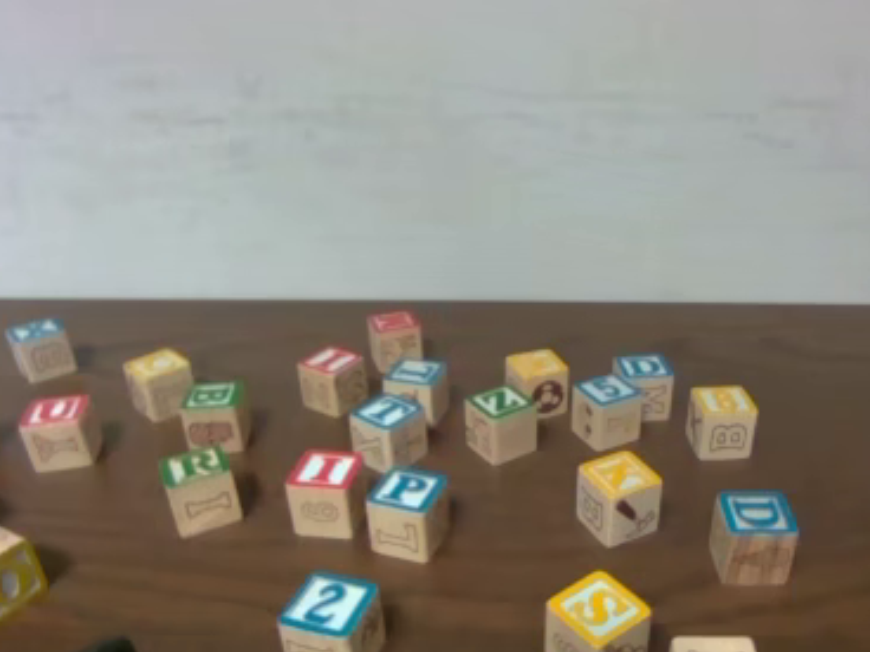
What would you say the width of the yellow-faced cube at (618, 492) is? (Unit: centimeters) approx. 3.9 centimeters
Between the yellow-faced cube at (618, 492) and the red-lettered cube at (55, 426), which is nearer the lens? the yellow-faced cube
